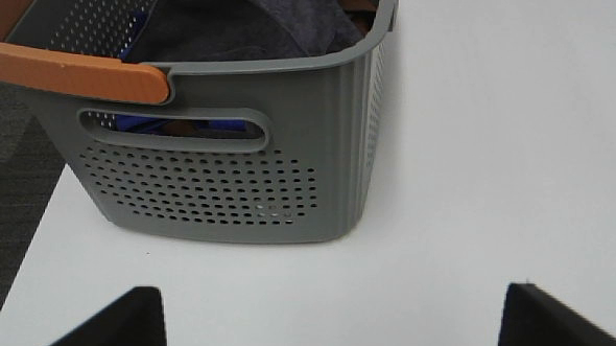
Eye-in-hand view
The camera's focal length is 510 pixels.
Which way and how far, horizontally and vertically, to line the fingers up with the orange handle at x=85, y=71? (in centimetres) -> left: 13.5, up: 2.9
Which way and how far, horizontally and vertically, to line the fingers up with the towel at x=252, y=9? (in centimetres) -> left: 6.6, up: 5.6
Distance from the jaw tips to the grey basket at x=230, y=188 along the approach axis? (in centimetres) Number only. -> 24.9
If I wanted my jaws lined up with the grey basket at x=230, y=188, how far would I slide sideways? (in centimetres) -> left: 7.1
